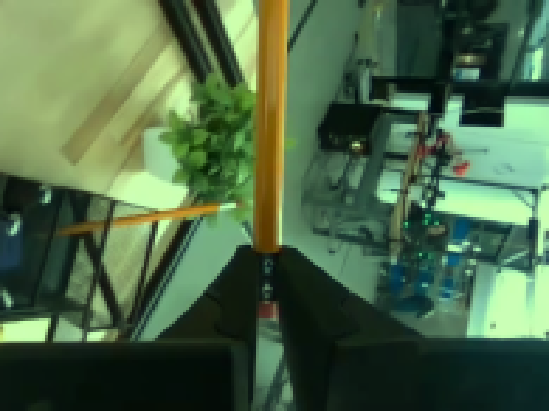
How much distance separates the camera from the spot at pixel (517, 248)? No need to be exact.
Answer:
397 centimeters
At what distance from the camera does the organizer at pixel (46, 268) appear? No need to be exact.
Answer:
30 centimeters
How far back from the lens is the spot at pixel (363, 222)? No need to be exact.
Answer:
350 centimeters
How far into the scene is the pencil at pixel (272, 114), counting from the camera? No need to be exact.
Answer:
10 centimeters
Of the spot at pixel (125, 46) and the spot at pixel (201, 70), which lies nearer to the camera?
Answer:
the spot at pixel (125, 46)
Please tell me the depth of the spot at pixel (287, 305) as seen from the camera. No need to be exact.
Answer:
9 centimeters
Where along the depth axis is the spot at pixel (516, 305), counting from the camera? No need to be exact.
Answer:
405 centimeters
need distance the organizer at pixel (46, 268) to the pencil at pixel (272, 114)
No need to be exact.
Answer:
29 centimeters
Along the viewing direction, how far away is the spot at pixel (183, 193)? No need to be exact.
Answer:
50 centimeters
